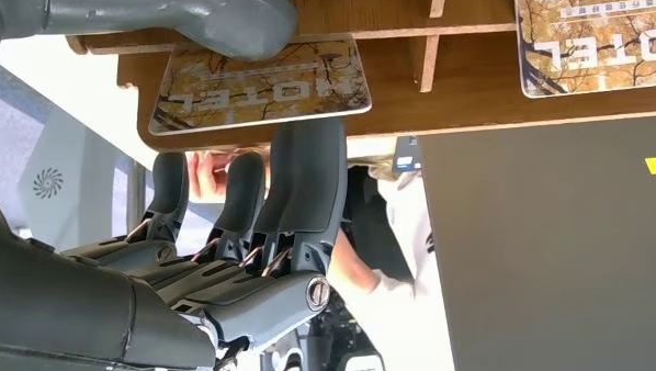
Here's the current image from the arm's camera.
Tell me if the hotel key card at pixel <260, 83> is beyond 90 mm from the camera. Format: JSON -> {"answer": true}
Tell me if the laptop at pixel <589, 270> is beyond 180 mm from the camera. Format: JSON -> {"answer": true}
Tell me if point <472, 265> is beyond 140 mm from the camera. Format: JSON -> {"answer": true}
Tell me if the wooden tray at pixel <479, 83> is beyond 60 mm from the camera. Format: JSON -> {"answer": true}
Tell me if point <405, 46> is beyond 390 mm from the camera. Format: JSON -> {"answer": false}
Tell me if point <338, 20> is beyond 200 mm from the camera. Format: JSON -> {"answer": false}
